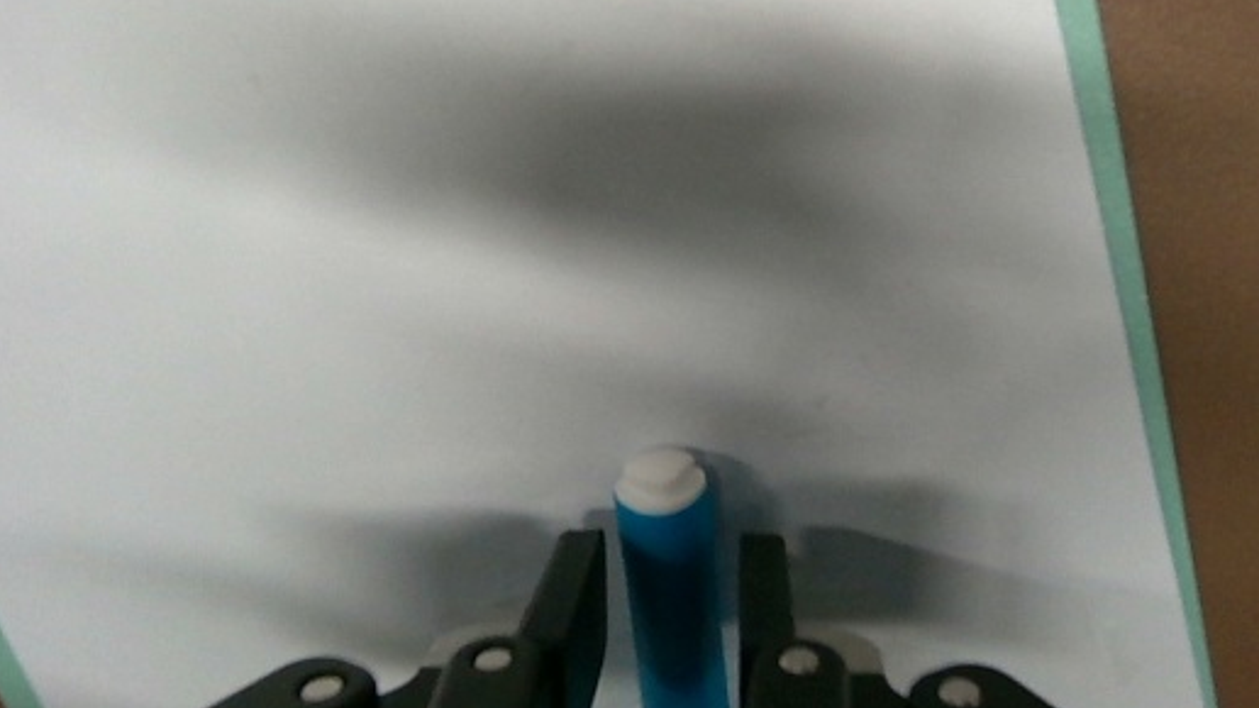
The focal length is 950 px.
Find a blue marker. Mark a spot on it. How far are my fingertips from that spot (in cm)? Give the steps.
Where the fingertips would meet: pixel (678, 595), depth ≈ 16.4 cm
Blue marker: pixel (677, 614), depth ≈ 15.6 cm
Forward = object depth - fingertip depth = 15.6 - 16.4 = -0.8 cm
Right of the fingertips ≈ 0.0 cm
Down from the fingertips ≈ 0.1 cm
Straight-line distance = √(forward² + right² + down²) = √((-0.8)² + 0.0² + 0.1²) = 0.8 cm
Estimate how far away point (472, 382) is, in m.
0.162
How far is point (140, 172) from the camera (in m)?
0.154
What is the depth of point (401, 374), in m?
0.162
